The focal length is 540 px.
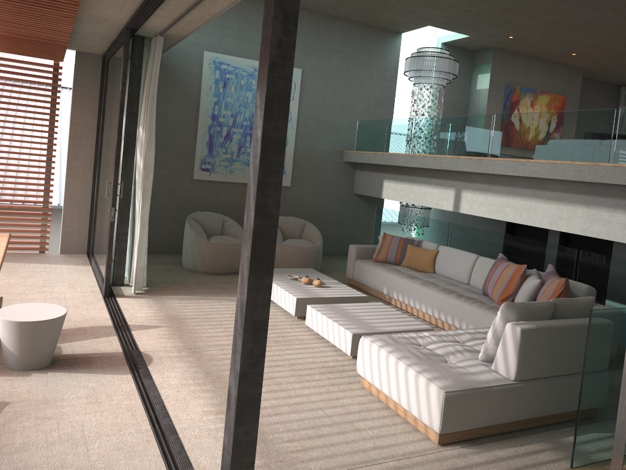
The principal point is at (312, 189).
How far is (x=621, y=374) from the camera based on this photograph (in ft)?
11.2

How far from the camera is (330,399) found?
12.8 ft

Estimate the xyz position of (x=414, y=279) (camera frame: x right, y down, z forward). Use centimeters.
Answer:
(122, 109, 651)

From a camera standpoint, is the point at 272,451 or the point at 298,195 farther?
the point at 298,195

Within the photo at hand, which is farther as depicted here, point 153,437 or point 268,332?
point 268,332

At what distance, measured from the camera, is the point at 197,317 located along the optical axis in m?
5.52

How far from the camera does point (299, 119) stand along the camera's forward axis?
31.1 ft

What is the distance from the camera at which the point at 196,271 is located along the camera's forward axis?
297 inches

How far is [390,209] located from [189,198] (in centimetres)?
361

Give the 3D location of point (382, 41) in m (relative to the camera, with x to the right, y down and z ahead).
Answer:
(1.31, -2.77, 10.10)

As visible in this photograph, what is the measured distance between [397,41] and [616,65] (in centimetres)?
475

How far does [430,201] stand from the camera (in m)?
8.11

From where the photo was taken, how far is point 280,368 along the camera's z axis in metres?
4.38

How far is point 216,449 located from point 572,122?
4939mm

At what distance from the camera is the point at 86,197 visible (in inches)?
317

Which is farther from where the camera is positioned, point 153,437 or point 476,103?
point 476,103

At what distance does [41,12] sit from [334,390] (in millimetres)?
4075

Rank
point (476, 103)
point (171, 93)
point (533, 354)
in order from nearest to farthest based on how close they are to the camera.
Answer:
point (533, 354) < point (171, 93) < point (476, 103)

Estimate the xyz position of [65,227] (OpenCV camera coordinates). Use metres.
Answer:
(-3.64, 0.56, 7.95)

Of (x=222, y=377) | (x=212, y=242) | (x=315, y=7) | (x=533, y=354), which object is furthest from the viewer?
(x=315, y=7)

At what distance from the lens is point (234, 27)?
8.82 m

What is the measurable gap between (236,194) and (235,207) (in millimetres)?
207

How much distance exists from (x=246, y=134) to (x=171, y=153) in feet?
4.17
